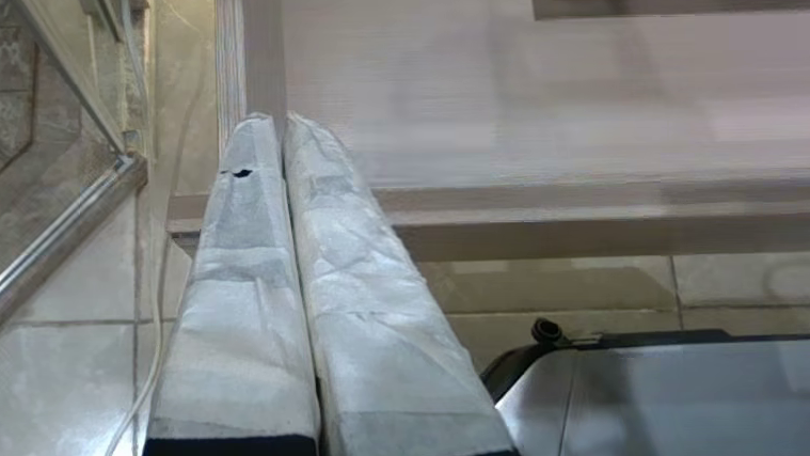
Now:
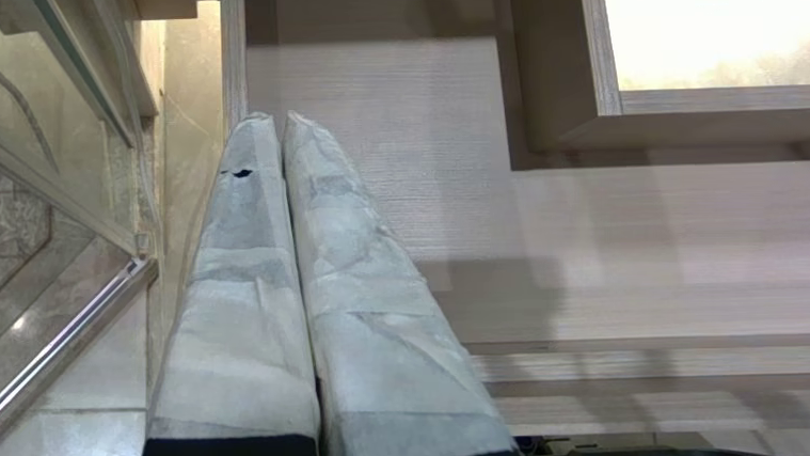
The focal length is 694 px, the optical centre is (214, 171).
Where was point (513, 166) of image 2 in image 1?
[537, 15]
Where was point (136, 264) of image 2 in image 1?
[123, 162]
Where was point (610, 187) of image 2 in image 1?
[646, 36]
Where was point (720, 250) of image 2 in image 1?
[771, 102]
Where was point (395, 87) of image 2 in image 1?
out of view
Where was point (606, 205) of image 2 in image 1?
[642, 55]
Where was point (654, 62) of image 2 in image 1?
out of view
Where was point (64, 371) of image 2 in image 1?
[46, 281]
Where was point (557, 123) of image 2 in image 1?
out of view
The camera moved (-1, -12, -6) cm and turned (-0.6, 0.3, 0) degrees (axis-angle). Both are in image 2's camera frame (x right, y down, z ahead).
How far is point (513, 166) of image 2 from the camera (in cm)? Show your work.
Match in image 1: (537, 15)
Lens distortion: small
Without the rotation = (537, 15) rotated by (0.6, -0.3, 0) degrees = (533, 8)
Parallax in y = 8 - 166 = -158 px
Pixels from centre = 8 - 171 = -163 px
Depth = (focal length · move down - pixels from centre · move ahead) / parallax = (694 · (-12) - (-163) · (-6)) / (-158) = (-8328 - 978) / (-158) = -9306 / (-158) = 58.9 cm
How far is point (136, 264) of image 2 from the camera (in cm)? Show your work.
Match in image 1: (123, 162)
Lens distortion: small
Without the rotation = (123, 162) rotated by (0.6, -0.3, 0) degrees = (119, 155)
Parallax in y = 155 - 264 = -109 px
Pixels from centre = 155 - 171 = -16 px
Depth = (focal length · move down - pixels from centre · move ahead) / parallax = (694 · (-12) - (-16) · (-6)) / (-109) = (-8328 - 96) / (-109) = -8424 / (-109) = 77.3 cm
